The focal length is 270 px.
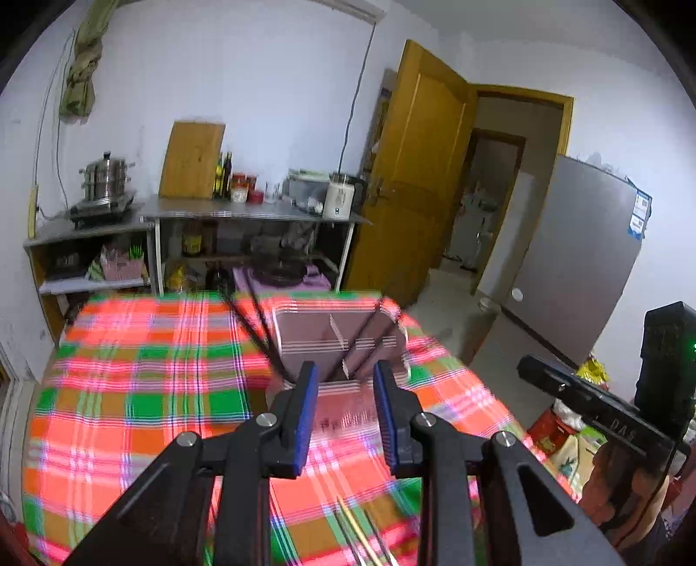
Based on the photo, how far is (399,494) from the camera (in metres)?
0.25

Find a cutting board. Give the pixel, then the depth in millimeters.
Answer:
[192,159], 1140 millimeters

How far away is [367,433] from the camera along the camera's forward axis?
325 millimetres

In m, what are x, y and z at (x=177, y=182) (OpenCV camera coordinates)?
(-0.912, -0.639, 1.161)

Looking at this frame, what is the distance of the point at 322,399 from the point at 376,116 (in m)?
1.94

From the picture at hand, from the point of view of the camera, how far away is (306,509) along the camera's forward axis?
8.52 inches

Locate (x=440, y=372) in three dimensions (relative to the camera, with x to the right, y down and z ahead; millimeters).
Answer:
(177, 136, 459)

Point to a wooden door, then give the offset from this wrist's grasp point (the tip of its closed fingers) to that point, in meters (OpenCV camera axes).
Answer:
(413, 170), offset (0.453, -0.868, 1.421)

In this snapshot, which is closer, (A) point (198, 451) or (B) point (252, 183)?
(A) point (198, 451)

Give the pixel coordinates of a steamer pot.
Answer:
[107,179]

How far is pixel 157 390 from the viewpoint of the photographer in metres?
0.28

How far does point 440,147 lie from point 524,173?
4.654 ft

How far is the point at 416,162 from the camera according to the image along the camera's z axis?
60.35 inches

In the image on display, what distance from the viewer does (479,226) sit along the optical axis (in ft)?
11.96

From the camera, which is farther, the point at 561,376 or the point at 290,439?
the point at 561,376

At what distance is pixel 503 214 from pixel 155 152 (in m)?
3.17

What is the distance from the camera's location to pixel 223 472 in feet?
0.18

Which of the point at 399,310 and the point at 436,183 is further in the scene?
the point at 436,183

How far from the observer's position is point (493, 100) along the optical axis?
7.186 ft

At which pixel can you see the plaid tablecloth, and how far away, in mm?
(144,370), 298 mm

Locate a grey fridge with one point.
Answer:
(579, 257)

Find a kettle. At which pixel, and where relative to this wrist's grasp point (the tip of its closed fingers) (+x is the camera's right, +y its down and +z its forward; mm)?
(342,196), offset (-9, -562, 1178)

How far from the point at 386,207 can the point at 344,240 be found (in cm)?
35.5
